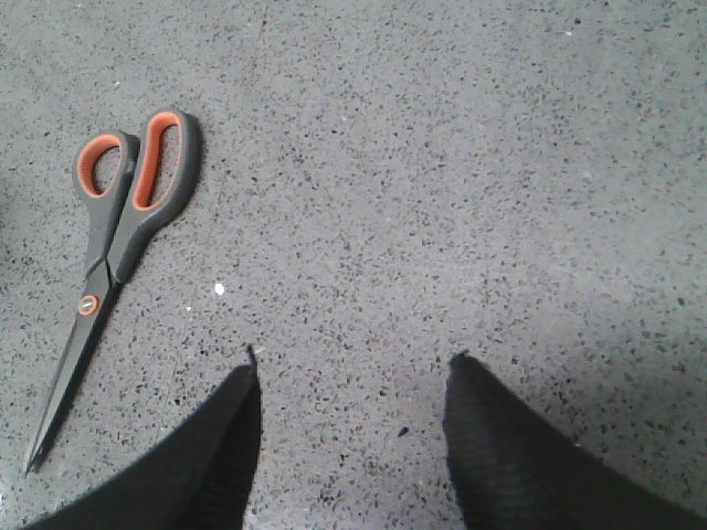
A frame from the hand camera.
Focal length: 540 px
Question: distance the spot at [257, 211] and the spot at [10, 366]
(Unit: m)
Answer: Somewhere around 0.153 m.

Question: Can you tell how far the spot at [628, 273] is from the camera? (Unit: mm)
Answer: Roughly 222 mm.

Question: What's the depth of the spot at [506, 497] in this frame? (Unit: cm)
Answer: The spot at [506, 497] sits about 8.0 cm away.

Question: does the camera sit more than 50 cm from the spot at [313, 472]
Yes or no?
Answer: no

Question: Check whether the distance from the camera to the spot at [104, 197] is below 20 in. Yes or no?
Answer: yes

